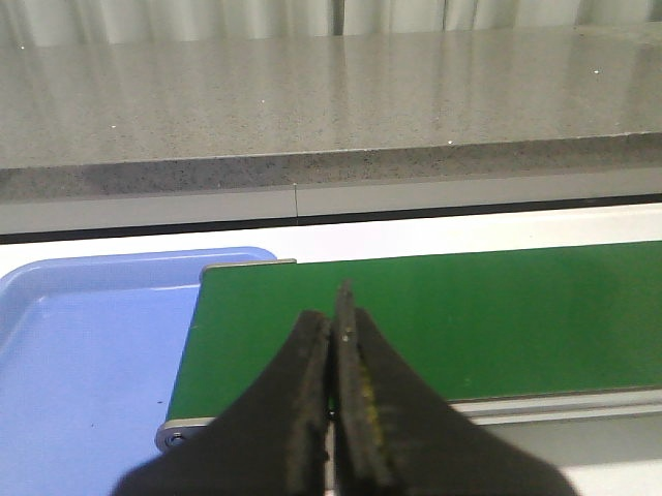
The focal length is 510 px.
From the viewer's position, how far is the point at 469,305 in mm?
375

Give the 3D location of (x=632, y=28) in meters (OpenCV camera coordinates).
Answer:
(0.621, -0.407, 1.056)

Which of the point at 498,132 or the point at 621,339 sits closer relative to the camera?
the point at 621,339

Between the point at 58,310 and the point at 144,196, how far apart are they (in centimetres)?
15.1

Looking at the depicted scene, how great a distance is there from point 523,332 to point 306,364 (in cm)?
30.2

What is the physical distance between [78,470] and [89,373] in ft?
0.293

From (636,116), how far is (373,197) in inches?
13.04

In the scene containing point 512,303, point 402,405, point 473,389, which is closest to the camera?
point 402,405

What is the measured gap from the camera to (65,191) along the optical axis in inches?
21.98

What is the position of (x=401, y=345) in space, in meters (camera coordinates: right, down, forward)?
(0.047, 0.082, 0.343)

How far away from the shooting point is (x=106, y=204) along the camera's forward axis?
57.2 cm

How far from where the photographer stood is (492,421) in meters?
0.311

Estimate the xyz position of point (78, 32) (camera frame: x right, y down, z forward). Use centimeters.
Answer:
(-50.1, -38.0, 101.0)

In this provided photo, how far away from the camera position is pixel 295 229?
59.7 centimetres

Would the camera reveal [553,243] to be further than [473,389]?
Yes

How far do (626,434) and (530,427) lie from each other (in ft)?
0.215

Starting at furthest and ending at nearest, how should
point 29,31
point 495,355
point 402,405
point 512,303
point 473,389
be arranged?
point 29,31
point 512,303
point 495,355
point 473,389
point 402,405

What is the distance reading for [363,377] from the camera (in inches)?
3.11

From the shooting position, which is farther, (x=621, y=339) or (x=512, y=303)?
(x=512, y=303)

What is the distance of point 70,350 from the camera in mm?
436

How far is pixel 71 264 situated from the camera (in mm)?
492

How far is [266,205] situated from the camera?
0.589m

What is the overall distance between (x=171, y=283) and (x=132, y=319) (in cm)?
5.1
